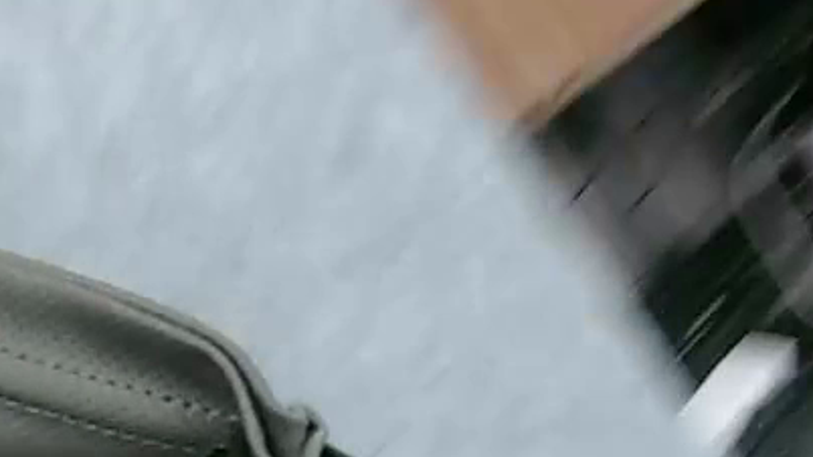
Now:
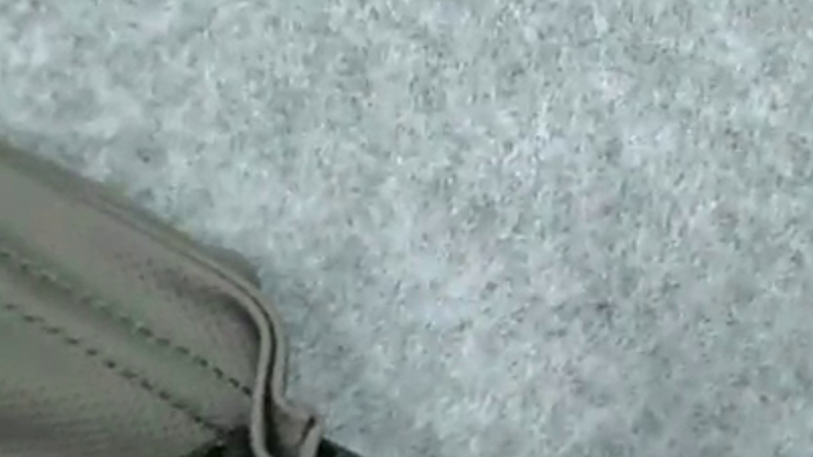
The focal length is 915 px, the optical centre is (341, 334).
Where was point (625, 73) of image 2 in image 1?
out of view
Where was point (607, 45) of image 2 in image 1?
out of view
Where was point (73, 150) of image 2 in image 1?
out of view
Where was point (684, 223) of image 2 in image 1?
out of view
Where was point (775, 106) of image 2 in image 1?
out of view
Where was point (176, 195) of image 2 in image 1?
out of view
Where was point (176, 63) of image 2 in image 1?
out of view
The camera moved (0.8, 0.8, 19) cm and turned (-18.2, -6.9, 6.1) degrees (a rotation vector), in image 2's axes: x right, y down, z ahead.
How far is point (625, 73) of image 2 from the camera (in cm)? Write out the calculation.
Match in image 1: out of view, so can't triangulate
Depth ≈ 15.2 cm
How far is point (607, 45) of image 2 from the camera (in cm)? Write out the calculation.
Match in image 1: out of view, so can't triangulate
Depth ≈ 15.1 cm
